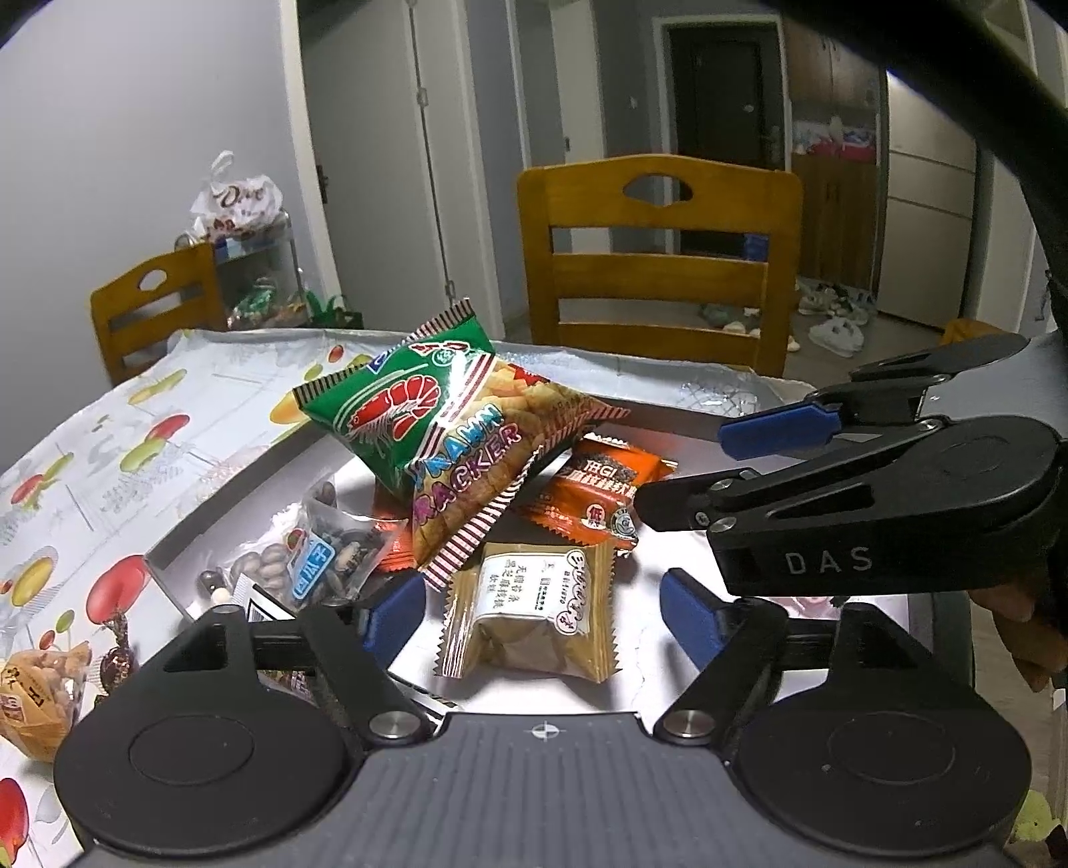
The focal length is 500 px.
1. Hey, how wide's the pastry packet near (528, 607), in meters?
about 0.059 m
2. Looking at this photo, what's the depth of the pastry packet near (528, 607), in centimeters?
about 15.8 cm
